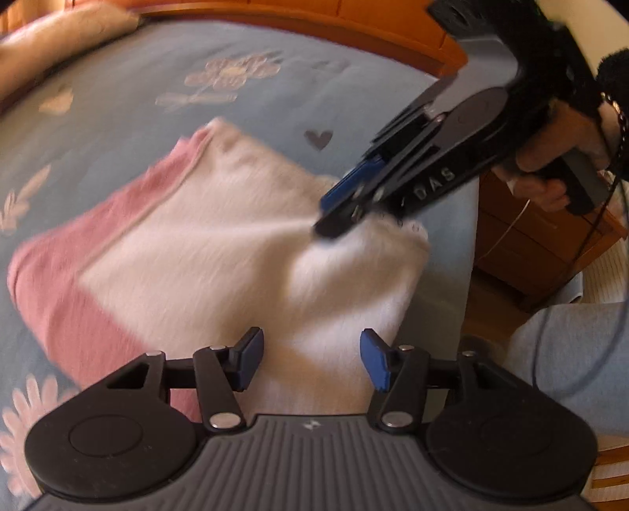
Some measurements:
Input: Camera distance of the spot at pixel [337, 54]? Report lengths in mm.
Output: Roughly 506 mm.
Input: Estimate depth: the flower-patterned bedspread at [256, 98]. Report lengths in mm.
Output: Roughly 360 mm.
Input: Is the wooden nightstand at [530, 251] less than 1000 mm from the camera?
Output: Yes.
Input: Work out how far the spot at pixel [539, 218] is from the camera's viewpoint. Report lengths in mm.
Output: Roughly 553 mm.
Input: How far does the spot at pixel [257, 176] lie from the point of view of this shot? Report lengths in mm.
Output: Roughly 232 mm.
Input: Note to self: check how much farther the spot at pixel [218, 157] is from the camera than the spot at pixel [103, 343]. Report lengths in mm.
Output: Roughly 85 mm.
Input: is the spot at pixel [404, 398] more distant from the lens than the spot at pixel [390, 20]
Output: No.
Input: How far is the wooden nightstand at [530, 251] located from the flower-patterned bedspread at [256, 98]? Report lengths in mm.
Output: Roughly 768 mm.
